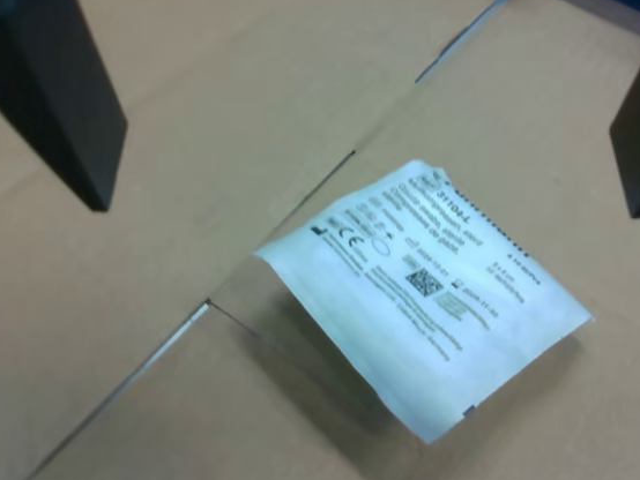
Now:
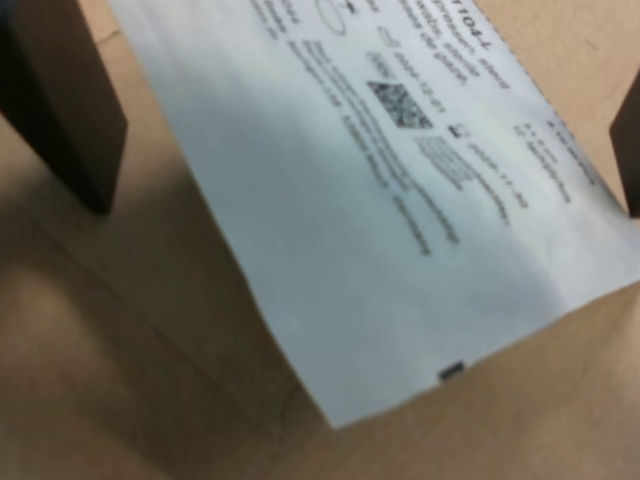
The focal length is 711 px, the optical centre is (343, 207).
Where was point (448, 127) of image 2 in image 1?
[451, 283]
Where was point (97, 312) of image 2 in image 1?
[284, 393]
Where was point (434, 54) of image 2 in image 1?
[438, 240]
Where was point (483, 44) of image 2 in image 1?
[465, 219]
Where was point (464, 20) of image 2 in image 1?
[452, 208]
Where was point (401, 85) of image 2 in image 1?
[423, 269]
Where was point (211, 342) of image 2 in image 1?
[342, 402]
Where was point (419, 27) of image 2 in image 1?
[428, 226]
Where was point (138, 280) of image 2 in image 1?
[299, 374]
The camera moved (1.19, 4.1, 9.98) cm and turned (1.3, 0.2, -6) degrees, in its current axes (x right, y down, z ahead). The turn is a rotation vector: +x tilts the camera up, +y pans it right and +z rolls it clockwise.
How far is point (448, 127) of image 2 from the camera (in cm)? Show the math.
Same point in image 1: (451, 283)
Lens distortion: small
With the camera's turn undone = (451, 283) rotated by (-1.3, -0.2, 6) degrees = (439, 310)
Disparity in y = 310 - 127 = 183 px
Pixels from centre = 310 - 207 = 103 px
Depth = (focal length * move down - pixels from centre * move ahead) / disparity = (711 * 4.1 - 103 * 9.98) / 183 = (2915.1 - 1027.94) / 183 = 1887.16 / 183 = 10.3 cm
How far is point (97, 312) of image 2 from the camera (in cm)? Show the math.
Same point in image 1: (284, 393)
Lens distortion: small
With the camera's turn undone = (284, 393) rotated by (-1.3, -0.2, 6) degrees = (261, 403)
Disparity in x = 261 - 97 = 164 px
Pixels from centre = 261 - 343 = -82 px
Depth = (focal length * move right - pixels from centre * move ahead) / disparity = (711 * 1.19 - (-82) * 9.98) / 164 = (846.09 - (-818.36)) / 164 = 1664.45 / 164 = 10.1 cm
